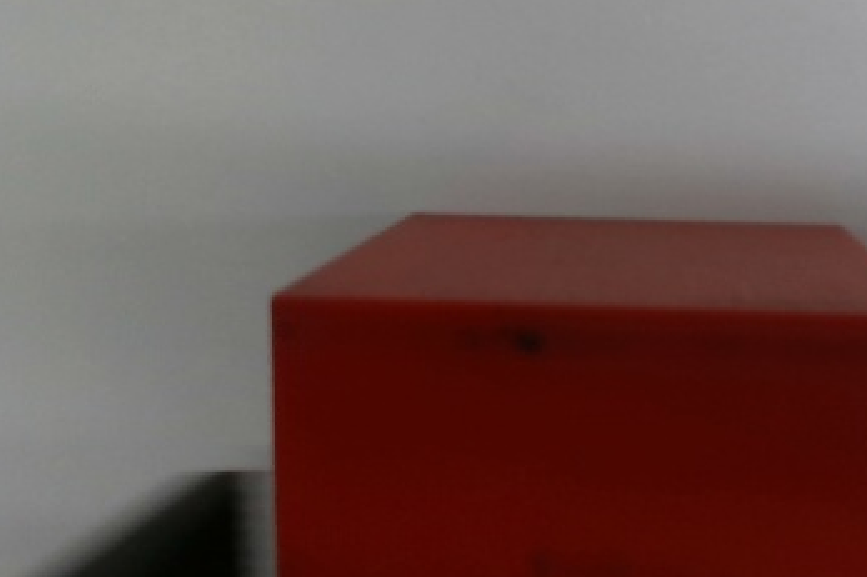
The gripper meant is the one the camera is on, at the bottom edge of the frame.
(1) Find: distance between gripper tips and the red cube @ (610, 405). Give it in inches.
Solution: 1.5
